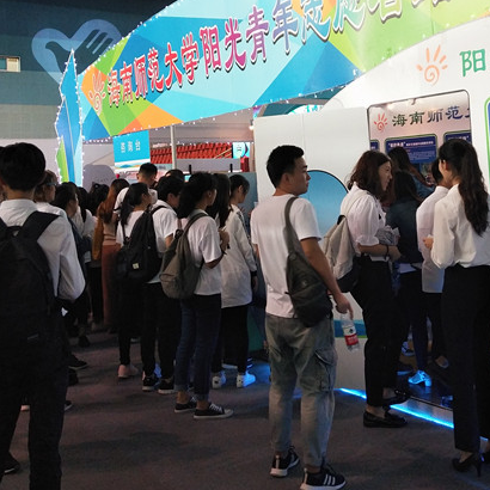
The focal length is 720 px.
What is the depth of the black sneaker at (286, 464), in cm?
382.0
